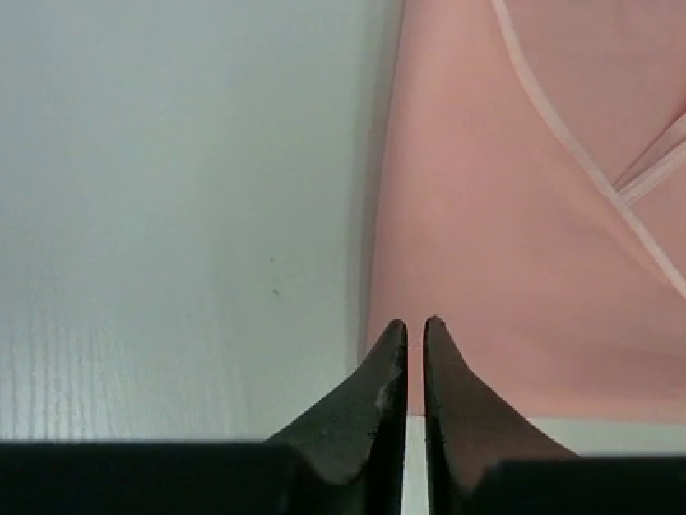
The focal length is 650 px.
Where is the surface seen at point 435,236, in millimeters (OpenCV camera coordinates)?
(39, -9, 268)

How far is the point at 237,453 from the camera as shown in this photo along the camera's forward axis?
0.035 meters

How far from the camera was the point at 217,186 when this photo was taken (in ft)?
0.825

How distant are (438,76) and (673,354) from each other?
0.558 ft

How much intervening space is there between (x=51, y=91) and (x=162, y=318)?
0.090 m

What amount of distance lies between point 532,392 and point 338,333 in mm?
89

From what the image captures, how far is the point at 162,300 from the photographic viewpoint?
0.241 metres

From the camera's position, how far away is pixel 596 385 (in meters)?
0.278

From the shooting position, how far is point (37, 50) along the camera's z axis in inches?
9.54

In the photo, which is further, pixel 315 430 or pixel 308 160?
pixel 308 160

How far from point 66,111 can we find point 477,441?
0.213 metres

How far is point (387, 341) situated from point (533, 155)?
7.19 inches

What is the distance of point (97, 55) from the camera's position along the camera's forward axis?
247mm

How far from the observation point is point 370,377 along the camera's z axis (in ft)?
0.358

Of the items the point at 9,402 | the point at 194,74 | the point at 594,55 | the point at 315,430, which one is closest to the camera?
the point at 315,430

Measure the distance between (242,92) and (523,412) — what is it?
175 millimetres

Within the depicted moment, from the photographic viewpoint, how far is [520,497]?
0.033 metres

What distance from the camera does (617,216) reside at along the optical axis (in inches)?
11.52

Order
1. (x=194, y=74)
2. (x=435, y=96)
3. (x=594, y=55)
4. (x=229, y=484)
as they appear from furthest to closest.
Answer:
(x=594, y=55) > (x=435, y=96) > (x=194, y=74) > (x=229, y=484)

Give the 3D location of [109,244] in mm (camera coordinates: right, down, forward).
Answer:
(-82, -5, 240)

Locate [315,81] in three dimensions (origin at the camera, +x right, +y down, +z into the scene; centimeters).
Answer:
(-1.1, -7.2, 26.6)

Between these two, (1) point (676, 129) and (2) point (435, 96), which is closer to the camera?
(2) point (435, 96)

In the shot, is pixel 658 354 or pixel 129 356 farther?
pixel 658 354
